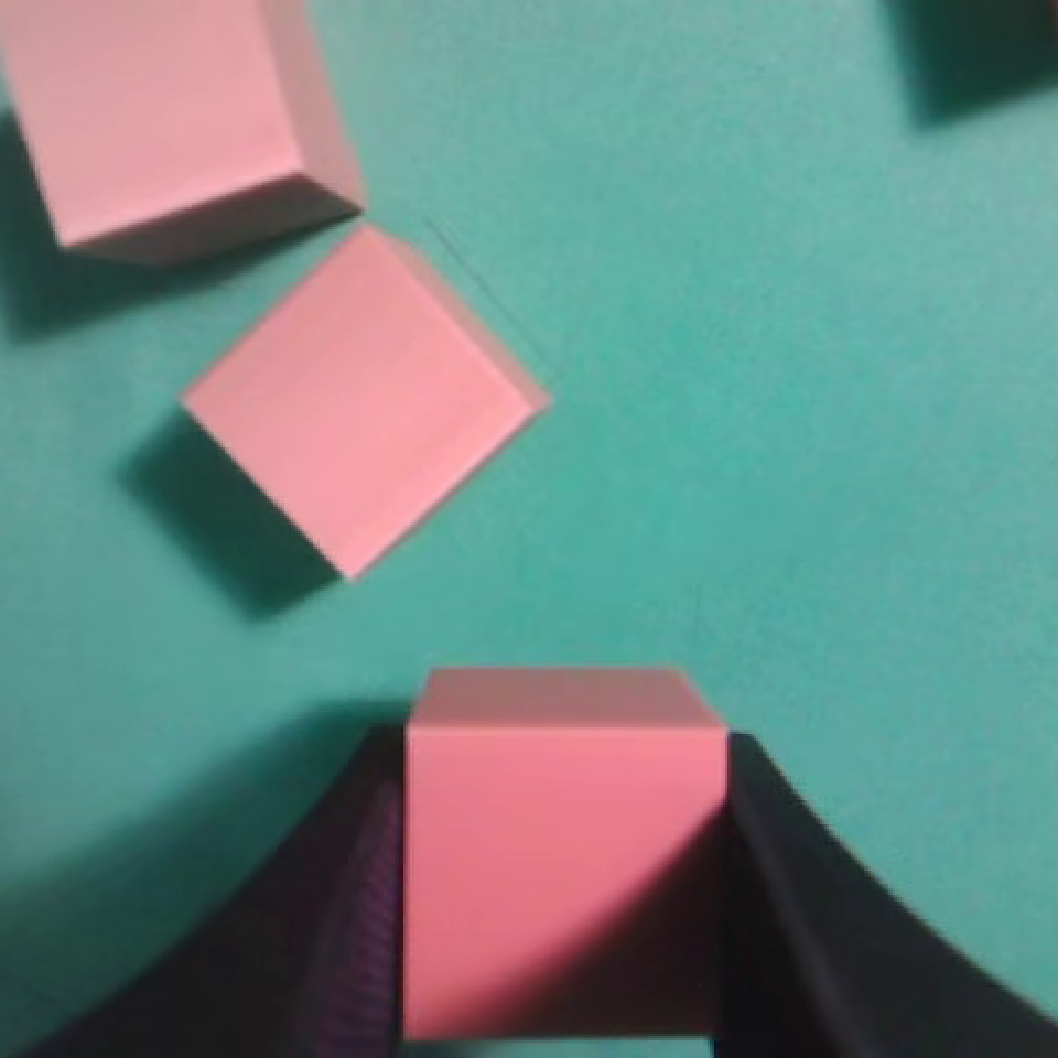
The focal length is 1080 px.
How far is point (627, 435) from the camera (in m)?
0.157
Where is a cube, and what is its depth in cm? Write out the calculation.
Position in the image: (567, 787)
Endpoints: (406, 855), (717, 855)
Size in the image = 717 - 406 = 311 px
True size ≈ 2.9 cm
Distance from the camera = focal length × true size / size in the image = 1080 × 2.9 / 311 = 10.1 cm
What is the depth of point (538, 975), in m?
0.101
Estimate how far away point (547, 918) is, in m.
0.101
